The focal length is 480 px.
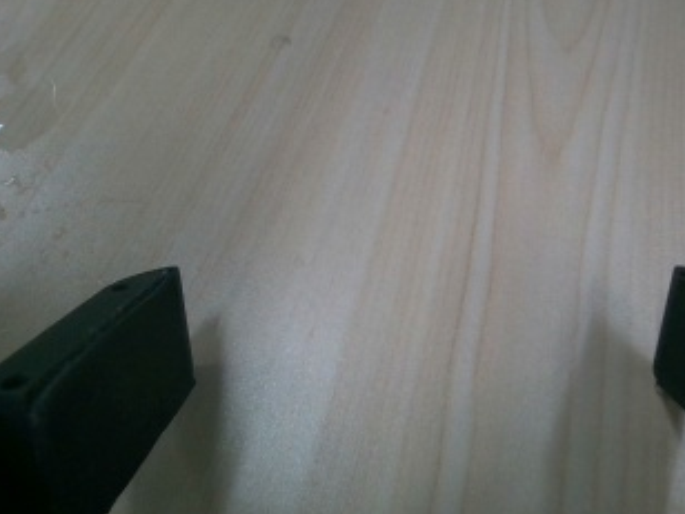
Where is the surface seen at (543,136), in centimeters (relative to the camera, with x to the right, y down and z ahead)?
(5.2, -3.1, 12.2)

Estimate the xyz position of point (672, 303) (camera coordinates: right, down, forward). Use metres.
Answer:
(0.055, 0.008, 0.076)

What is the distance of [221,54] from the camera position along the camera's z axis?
14.0cm

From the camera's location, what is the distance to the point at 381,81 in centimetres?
13.3

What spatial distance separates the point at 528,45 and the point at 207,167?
0.097 m

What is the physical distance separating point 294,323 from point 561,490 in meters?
0.060

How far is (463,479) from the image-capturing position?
87 millimetres

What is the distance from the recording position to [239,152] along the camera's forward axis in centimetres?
12.4

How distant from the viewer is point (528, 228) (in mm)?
110

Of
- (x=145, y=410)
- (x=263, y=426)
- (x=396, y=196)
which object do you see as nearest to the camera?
(x=145, y=410)

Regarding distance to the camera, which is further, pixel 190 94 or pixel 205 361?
pixel 190 94

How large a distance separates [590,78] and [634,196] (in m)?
0.040

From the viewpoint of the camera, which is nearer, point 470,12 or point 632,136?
point 632,136

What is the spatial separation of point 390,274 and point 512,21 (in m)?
0.093

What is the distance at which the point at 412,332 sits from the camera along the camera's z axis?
10.0 centimetres

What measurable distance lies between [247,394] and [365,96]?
8.2 cm

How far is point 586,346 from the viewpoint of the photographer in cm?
9.7

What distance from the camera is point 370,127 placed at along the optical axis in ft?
0.412

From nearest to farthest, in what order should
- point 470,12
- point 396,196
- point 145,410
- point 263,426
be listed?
point 145,410 → point 263,426 → point 396,196 → point 470,12

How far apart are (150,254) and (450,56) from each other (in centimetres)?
9.7

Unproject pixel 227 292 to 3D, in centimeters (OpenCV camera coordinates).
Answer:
(-2.5, 0.8, 10.6)

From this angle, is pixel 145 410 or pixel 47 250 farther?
pixel 47 250

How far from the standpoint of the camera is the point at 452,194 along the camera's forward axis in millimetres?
115
